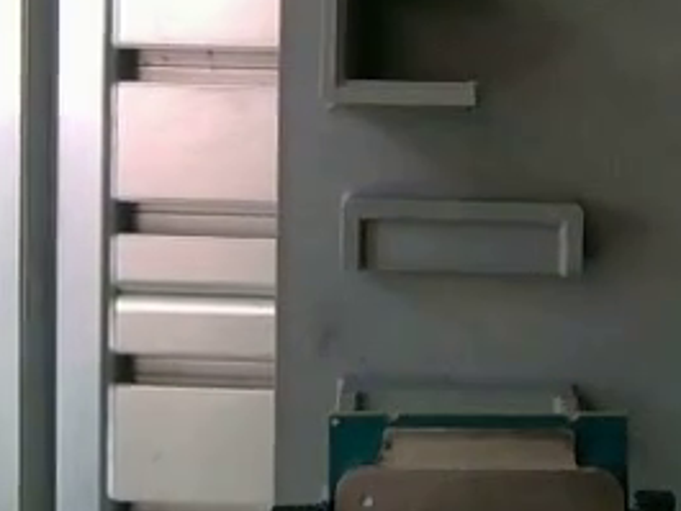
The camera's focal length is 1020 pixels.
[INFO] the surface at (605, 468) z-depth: 17 cm
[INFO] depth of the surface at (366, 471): 16 cm
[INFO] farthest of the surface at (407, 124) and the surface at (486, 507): the surface at (407, 124)
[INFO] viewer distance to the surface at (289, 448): 27 cm
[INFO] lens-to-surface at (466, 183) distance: 25 cm
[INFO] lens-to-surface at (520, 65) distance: 25 cm
